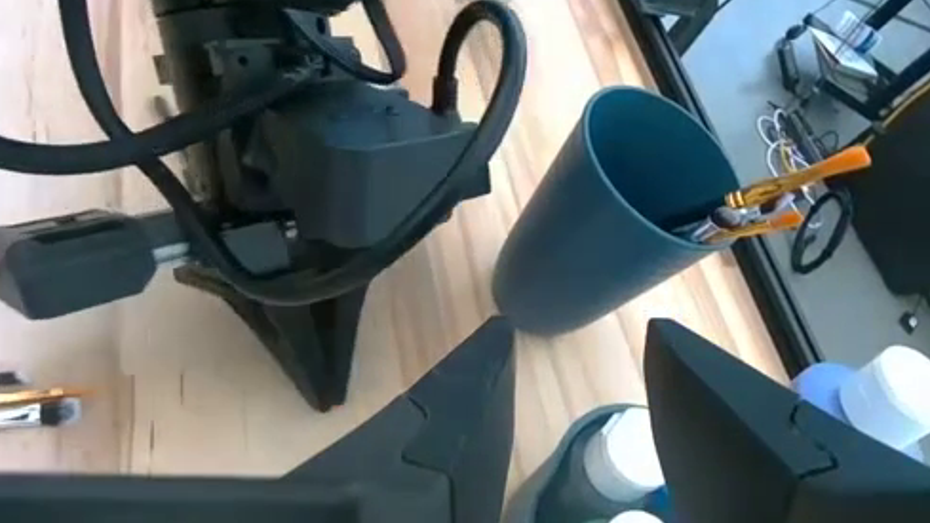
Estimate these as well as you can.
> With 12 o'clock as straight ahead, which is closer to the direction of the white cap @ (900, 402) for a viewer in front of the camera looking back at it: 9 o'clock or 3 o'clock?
9 o'clock
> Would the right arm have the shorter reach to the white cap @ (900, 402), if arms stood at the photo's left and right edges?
yes
